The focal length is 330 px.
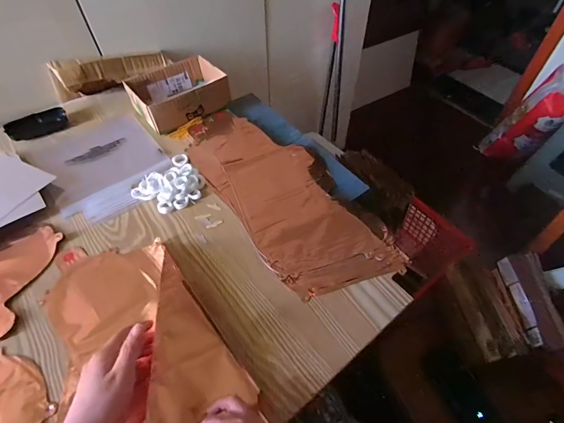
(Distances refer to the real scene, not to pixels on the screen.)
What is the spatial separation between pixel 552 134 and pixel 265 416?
1923 mm

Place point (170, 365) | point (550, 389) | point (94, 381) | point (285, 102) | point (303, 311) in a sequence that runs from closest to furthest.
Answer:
point (94, 381) < point (170, 365) < point (303, 311) < point (550, 389) < point (285, 102)

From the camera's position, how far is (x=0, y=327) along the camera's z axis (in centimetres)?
45.9

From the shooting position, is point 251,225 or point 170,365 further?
point 251,225

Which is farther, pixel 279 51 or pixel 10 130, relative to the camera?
pixel 279 51

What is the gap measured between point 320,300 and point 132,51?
74.1 centimetres

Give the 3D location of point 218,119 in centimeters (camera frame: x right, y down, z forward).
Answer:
(-13.7, -19.9, 71.6)

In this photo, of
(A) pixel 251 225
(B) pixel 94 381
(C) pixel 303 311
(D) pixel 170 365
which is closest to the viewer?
(B) pixel 94 381

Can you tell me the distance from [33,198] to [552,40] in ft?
6.95

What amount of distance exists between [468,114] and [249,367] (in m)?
1.97

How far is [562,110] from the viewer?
59.30 inches

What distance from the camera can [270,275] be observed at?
498mm

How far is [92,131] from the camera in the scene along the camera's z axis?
2.346ft

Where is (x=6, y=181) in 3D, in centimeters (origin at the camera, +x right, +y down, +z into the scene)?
(-48.5, -5.4, 59.7)

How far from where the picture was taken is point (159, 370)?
385mm

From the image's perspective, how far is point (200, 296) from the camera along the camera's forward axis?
0.48 meters

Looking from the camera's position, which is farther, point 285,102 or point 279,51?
point 285,102

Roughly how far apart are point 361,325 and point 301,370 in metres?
0.10

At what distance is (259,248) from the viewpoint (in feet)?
1.73

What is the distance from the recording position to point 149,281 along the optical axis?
0.50 m

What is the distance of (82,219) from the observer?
566 millimetres

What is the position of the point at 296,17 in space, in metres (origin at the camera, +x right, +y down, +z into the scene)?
(0.048, -0.630, 1.065)

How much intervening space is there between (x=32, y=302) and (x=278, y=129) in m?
0.51
